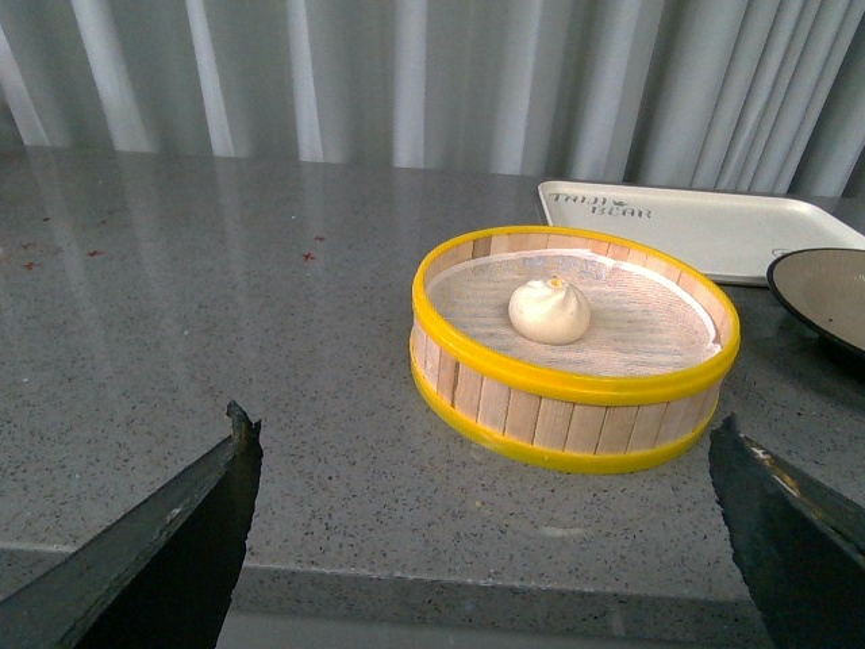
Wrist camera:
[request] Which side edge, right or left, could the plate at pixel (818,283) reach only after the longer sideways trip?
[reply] Left.
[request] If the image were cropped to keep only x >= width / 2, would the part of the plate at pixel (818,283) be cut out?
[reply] No.
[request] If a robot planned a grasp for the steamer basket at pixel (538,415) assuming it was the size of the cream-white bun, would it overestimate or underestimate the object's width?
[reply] Underestimate.
